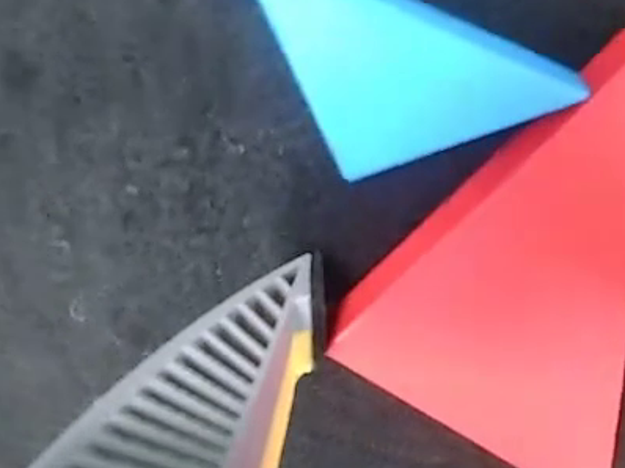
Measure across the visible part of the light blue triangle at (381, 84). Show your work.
Physical span ≈ 2.4 cm
Edges: (341, 173), (419, 0)
Apparent span = sqrt((419 - 341)^2 + (173 - 0)^2) = 190 px
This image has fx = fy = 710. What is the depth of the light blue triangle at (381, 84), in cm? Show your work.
Depth = focal length * physical span / apparent span = 710 * 2.4 / 190 = 9.0 cm
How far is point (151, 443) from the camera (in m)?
0.085
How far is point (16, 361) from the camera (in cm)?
11.9
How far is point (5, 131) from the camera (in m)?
0.098
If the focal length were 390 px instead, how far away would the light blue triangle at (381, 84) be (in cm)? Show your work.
Depth = focal length * physical span / apparent span = 390 * 2.4 / 190 = 4.9 cm
